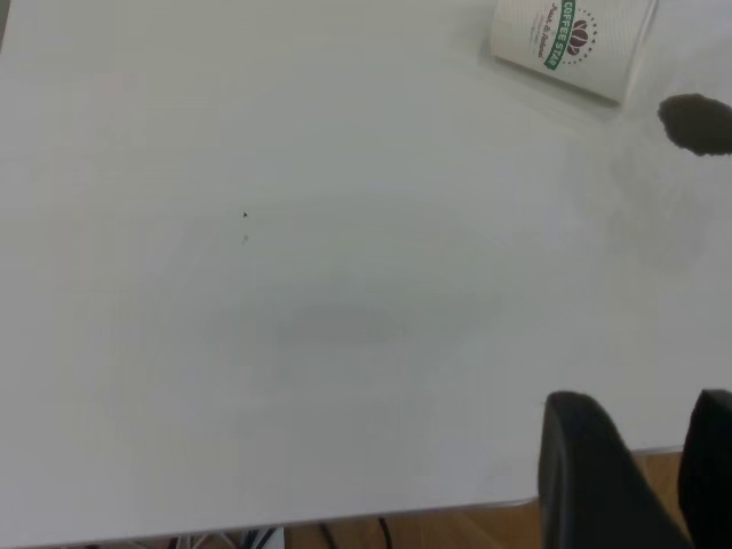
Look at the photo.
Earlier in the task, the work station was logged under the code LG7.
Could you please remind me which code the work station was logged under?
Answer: LG7
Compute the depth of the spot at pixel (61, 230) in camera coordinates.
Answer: around 55.2 centimeters
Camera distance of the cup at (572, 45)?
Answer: around 56.5 centimeters
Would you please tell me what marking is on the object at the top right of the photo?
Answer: Green band with lettering and a coffee bean logo
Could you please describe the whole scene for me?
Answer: A mostly bare white tabletop fills the view, with a printed paper cup lying on its side near the top right and a dark brown patch that looks like a spill beside it. Two black gripper fingers reach in from the bottom right. Beyond the table's lower edge, a brown surface and some dark cables can be seen.
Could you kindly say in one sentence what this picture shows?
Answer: The picture shows a white table with a tipped paper cup and a dark brown patch on it, seen from above with black gripper fingers in view.
